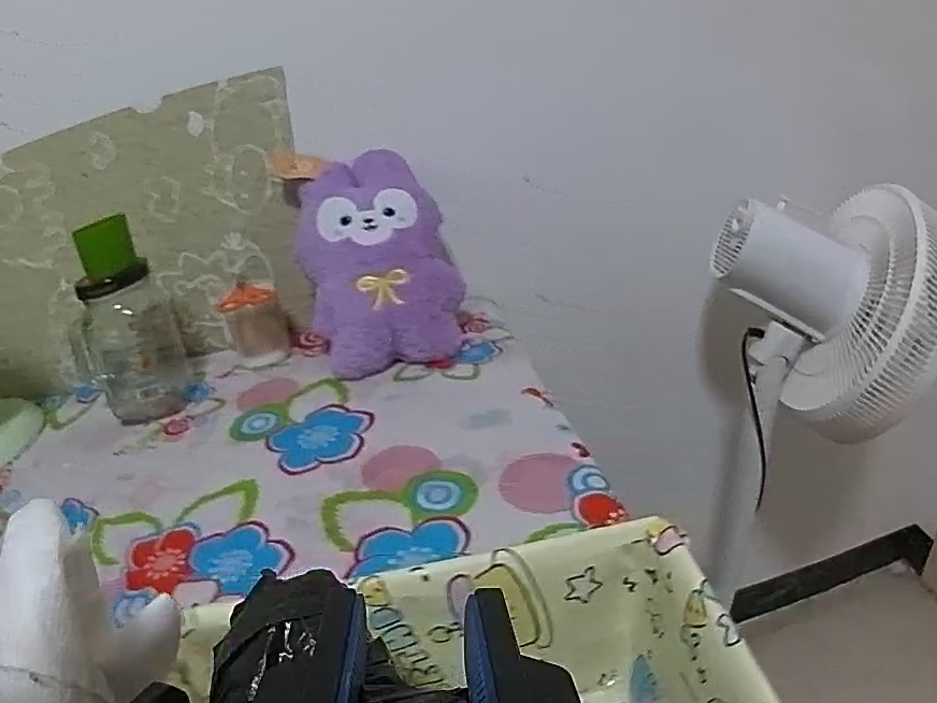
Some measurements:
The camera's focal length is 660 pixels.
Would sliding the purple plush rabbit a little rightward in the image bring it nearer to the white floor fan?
yes
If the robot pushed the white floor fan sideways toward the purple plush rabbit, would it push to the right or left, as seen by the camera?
left
